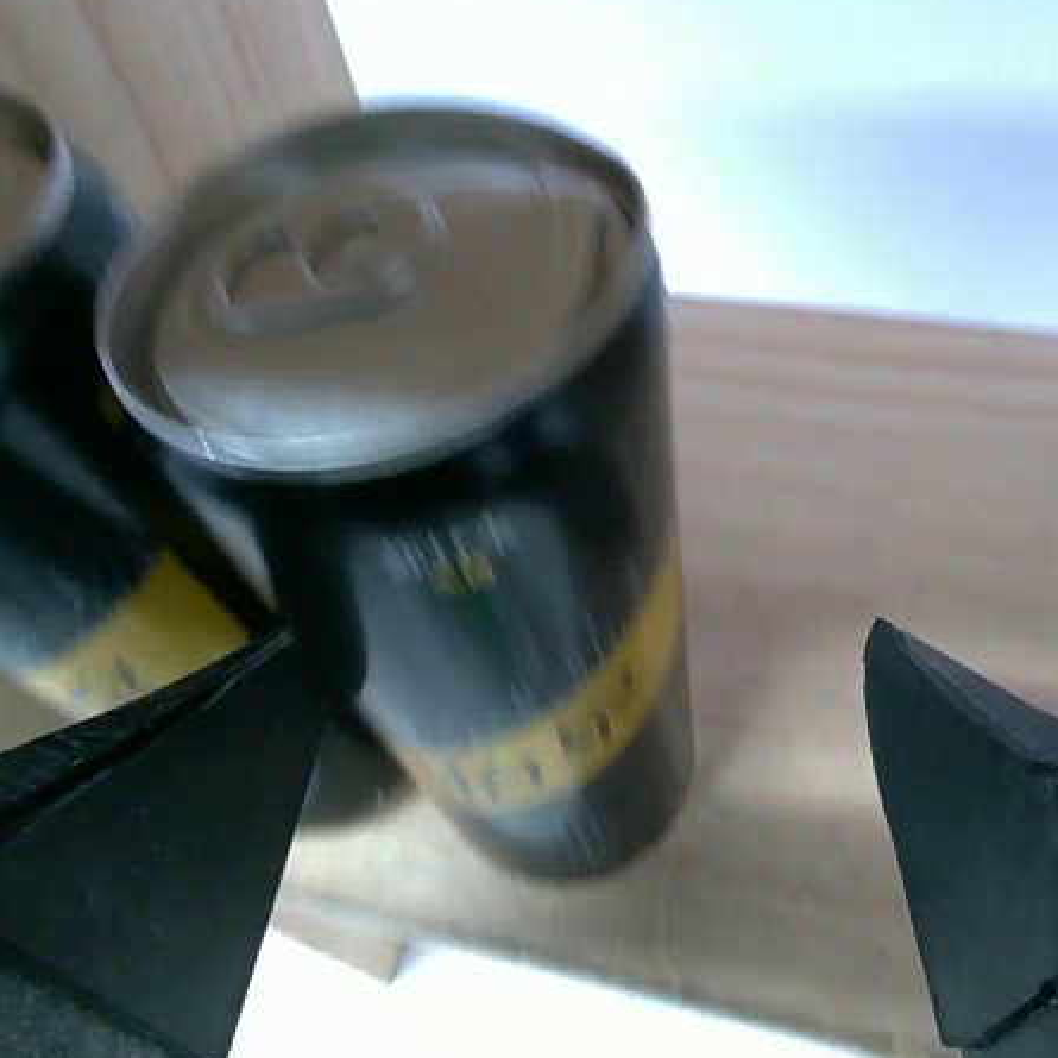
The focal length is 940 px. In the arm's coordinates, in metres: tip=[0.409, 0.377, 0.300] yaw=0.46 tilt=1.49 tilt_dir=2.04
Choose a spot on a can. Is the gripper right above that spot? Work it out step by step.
Can: at (381, 341)
Going straight down, the gripper lands at: (592, 648)
Error right in the picture ≈ -0.008 m
Error up in the picture ≈ -0.008 m, after correcting for the viewing angle (in raw pixels, the point is above the landing spot)
Picture right, in the arm's axes = (cos(yaw), sin(yaw)) = (cos(0.46), sin(0.46)) = (0.896, 0.444)
Picture up, in the arm's axes = (-sin(yaw), cos(yaw)) = (-0.444, 0.896)
Move = error right × picture right + error up × picture up = -0.008 × (0.896, 0.444) + (-0.008) × (-0.444, 0.896) = (-0.004, -0.011) m
New position = tip + move = (0.409, 0.377) + (-0.004, -0.011) = (0.405, 0.366) m
Length of the move = √((-0.004)² + (-0.011)²) = 0.012 m
Lined up (within 0.02 m)? 0.012 < 0.02, so yes
